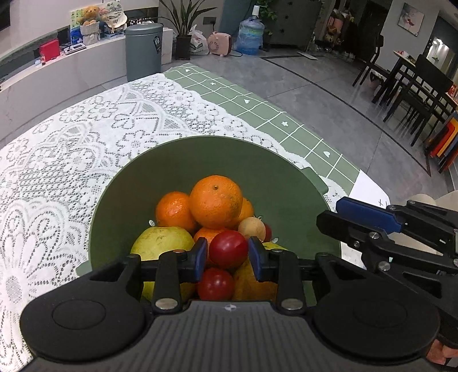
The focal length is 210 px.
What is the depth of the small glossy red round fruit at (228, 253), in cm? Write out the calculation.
Physical span ≈ 3.2 cm
Edge pixels: (226, 270), (231, 230)
Apparent span = √((231 − 226)² + (270 − 230)²) = 40 px
Distance from the camera = focal length × physical span ÷ apparent span = 210 × 3.2 ÷ 40 = 16.8 cm
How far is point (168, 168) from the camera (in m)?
0.201
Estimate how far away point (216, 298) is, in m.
0.151
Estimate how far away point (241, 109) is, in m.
0.401
